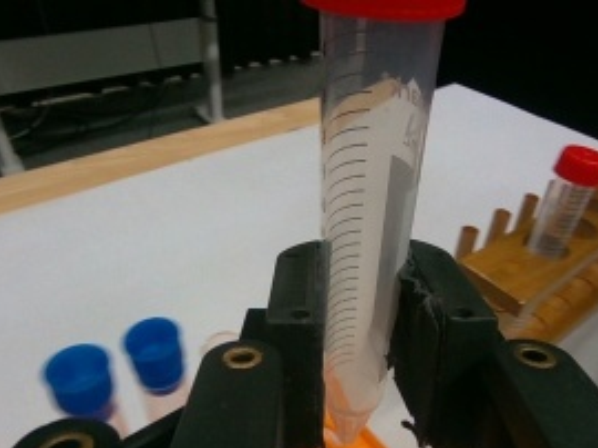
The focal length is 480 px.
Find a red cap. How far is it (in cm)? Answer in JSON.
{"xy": [583, 163], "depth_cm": 20.4}
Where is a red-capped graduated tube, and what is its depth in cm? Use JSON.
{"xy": [357, 222], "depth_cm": 7.2}
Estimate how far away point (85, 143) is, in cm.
176.6
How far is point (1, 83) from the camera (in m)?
1.473
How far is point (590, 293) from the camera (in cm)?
31.9
